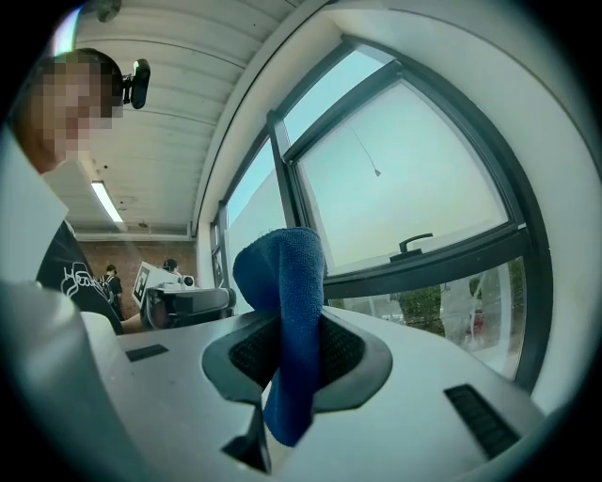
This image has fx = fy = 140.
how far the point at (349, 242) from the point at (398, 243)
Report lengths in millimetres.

219 millimetres

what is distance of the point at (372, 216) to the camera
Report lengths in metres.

0.561 metres

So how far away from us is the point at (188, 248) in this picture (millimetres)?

3542 millimetres

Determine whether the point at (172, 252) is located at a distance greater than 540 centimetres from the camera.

No

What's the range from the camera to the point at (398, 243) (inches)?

19.1 inches

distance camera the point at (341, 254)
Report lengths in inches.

26.7 inches

